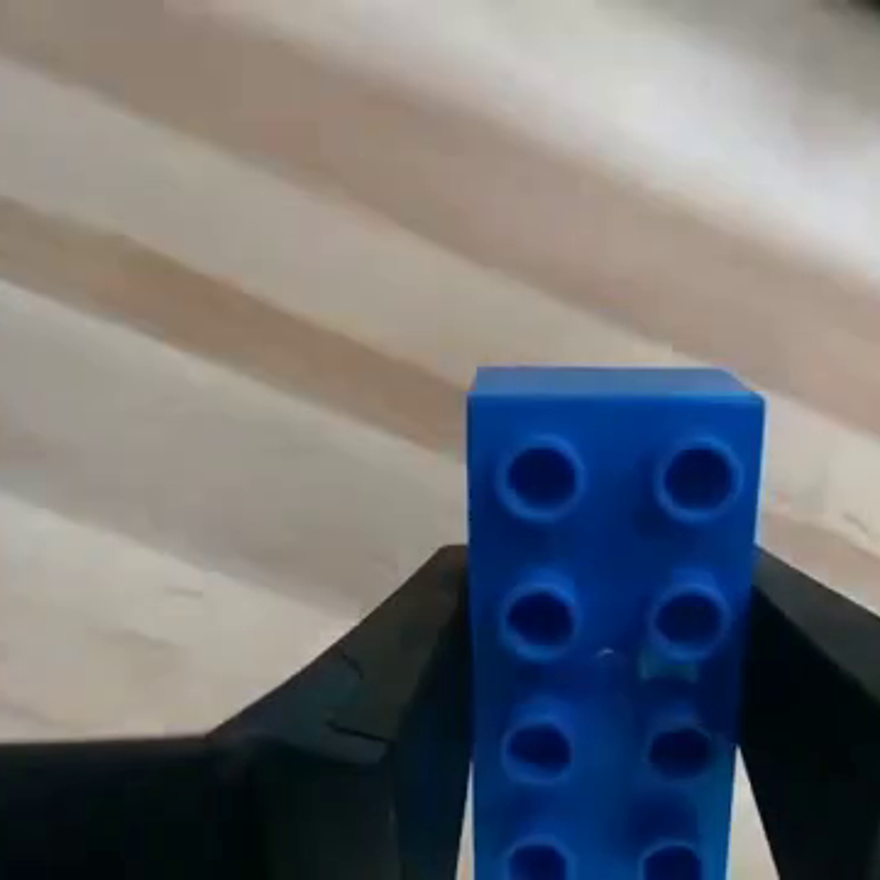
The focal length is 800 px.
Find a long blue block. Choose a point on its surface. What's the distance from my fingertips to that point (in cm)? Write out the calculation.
Where the fingertips would meet: pixel (608, 576), depth ≈ 10.9 cm
Long blue block: pixel (609, 451), depth ≈ 8.1 cm
Forward = object depth − fingertip depth = 8.1 − 10.9 = -2.8 cm
Right of the fingertips ≈ -0.3 cm
Down from the fingertips ≈ -1.7 cm
Total distance = √(forward² + right² + down²) = √((-2.8)² + (-0.3)² + (-1.7)²) = 3.3 cm
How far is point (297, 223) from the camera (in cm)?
17.6
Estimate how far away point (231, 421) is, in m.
0.175
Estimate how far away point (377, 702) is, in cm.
6.4
